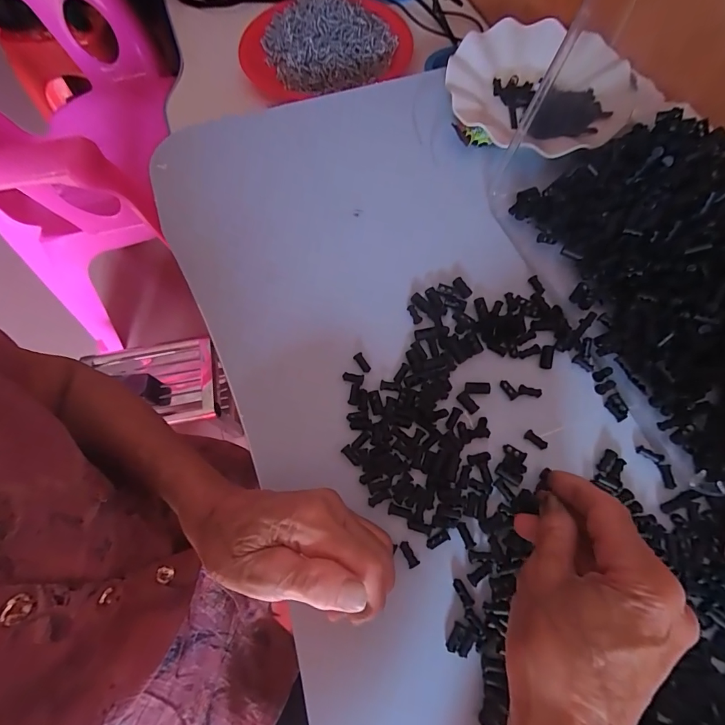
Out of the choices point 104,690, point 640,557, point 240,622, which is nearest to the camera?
point 640,557

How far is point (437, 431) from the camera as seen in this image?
0.290 meters

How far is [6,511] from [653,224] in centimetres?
47.1

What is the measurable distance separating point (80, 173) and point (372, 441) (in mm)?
593

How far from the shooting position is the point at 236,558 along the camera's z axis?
212 millimetres

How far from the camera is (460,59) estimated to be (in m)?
0.413

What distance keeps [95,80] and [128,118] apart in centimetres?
9.8

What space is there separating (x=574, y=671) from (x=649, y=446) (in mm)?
191

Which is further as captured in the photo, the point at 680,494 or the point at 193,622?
the point at 193,622

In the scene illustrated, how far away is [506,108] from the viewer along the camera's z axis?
1.329 feet

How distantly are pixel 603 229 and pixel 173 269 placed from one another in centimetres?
136.5

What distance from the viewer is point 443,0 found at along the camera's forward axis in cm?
53.4

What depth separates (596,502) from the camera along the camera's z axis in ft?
0.692

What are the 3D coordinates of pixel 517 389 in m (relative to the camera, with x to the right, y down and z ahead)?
(0.121, 0.021, 0.305)

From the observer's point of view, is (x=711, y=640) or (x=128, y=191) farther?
(x=128, y=191)

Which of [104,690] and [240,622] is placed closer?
[104,690]

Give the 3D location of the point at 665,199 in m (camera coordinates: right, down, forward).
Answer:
(0.245, -0.131, 0.314)

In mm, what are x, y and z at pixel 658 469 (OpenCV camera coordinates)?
(213, 77, 279)

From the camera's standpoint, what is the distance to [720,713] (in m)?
0.225

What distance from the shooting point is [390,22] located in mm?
573

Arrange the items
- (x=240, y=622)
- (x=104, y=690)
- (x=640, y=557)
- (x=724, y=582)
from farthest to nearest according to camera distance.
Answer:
(x=240, y=622) → (x=724, y=582) → (x=104, y=690) → (x=640, y=557)

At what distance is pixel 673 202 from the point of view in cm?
31.2

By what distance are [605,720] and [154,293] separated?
1553 mm
